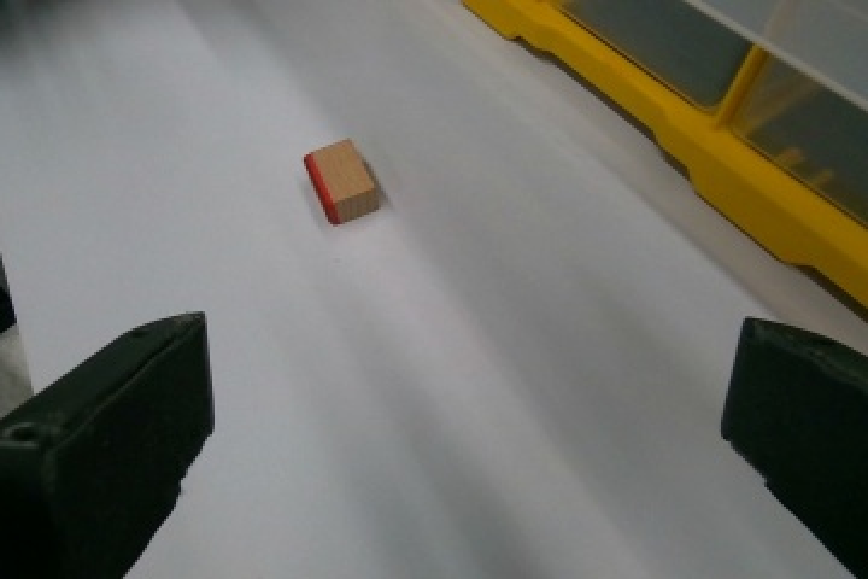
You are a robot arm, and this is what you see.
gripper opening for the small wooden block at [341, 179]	2.4cm.
